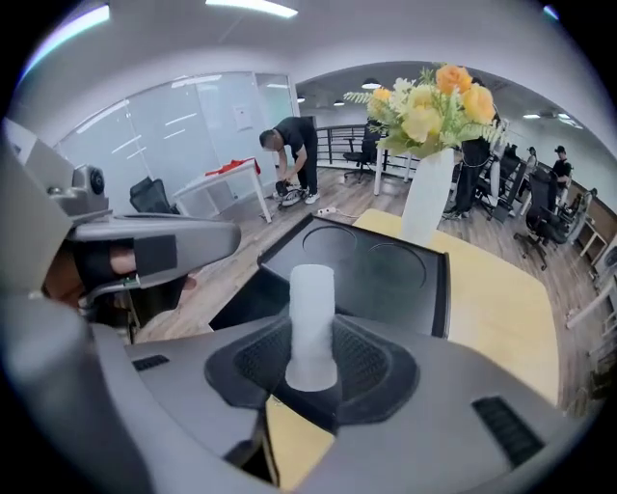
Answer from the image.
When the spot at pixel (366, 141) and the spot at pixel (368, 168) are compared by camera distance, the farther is the spot at pixel (368, 168).
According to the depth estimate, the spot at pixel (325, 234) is 0.2 m from the camera.
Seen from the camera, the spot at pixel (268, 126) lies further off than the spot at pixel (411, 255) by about 2.3 m.
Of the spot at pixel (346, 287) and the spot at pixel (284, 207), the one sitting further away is the spot at pixel (284, 207).
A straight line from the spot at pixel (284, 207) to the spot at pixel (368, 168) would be 1.9 m long.
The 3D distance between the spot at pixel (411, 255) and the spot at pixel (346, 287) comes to 0.1 m.
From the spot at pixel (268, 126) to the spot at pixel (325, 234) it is 3.4 m.
